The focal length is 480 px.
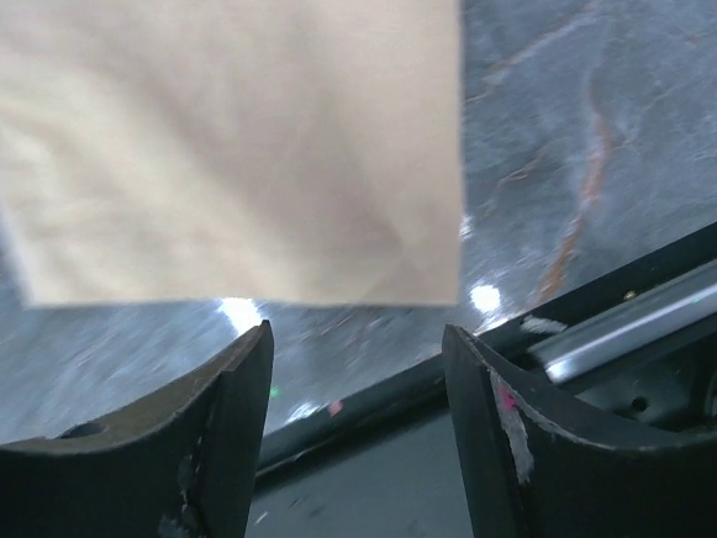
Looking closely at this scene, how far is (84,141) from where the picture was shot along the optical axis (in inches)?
6.79

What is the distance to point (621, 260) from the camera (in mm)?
180

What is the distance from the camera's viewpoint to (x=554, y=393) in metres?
0.09

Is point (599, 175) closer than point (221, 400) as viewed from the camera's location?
No

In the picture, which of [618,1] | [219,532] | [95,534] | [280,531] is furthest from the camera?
[280,531]

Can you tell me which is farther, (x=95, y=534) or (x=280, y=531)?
(x=280, y=531)

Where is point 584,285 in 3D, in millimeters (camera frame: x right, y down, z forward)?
(86, 6, 182)

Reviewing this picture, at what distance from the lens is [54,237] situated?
0.587 ft

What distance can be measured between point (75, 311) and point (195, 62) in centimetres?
10.5

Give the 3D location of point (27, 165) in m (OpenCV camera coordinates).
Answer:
(-0.119, -0.037, 0.174)

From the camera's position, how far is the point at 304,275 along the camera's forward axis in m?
0.18

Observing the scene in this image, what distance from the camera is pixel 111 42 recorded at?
16.7 cm

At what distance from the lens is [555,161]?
0.17m

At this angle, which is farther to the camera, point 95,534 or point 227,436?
point 227,436

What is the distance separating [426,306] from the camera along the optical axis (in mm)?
184

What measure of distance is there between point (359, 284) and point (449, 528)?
0.11 m

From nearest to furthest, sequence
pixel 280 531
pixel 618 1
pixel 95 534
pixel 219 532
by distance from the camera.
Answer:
pixel 95 534 → pixel 219 532 → pixel 618 1 → pixel 280 531

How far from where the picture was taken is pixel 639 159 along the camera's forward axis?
0.17 metres

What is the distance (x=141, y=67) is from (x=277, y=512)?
18.0cm

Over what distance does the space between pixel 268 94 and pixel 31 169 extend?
90 millimetres

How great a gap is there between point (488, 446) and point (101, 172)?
0.519ft

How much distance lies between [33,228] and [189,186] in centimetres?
6.1

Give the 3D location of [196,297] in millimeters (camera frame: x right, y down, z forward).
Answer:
(-62, 11, 184)
